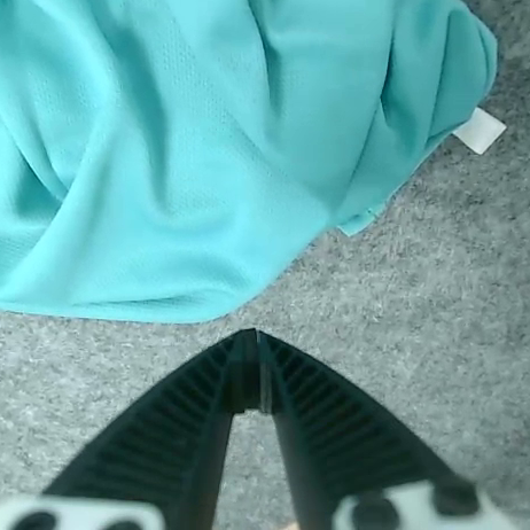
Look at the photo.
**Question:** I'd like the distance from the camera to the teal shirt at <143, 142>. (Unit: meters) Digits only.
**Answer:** 0.159

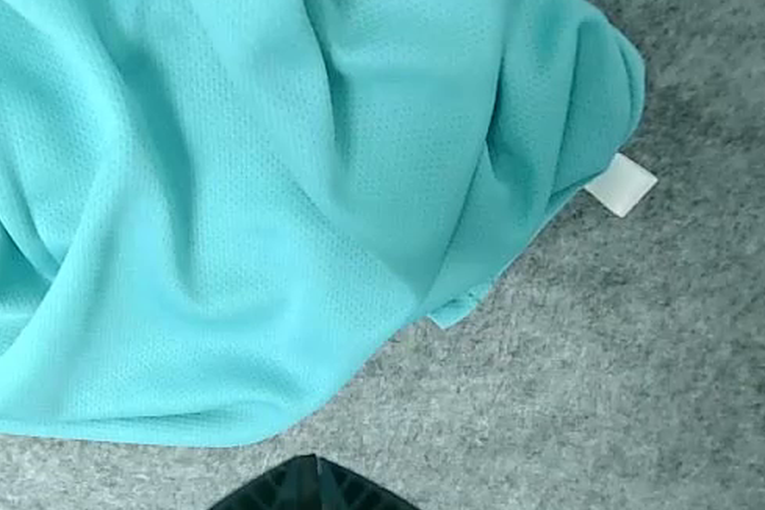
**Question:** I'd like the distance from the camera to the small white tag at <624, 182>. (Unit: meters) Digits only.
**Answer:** 0.174

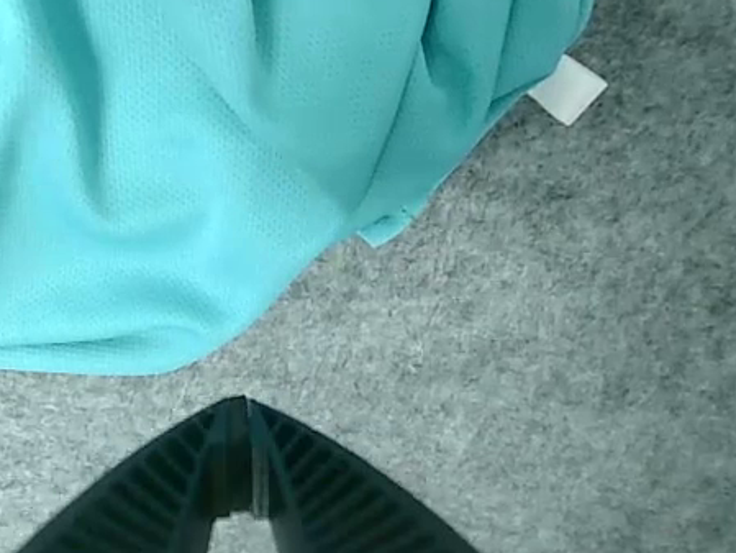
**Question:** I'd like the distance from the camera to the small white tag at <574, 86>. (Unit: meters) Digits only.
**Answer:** 0.167

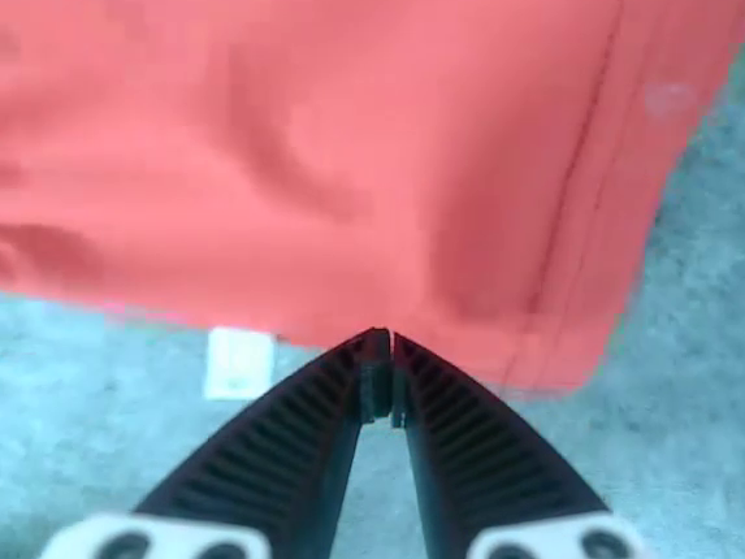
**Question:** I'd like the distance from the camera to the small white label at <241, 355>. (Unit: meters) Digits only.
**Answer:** 0.166

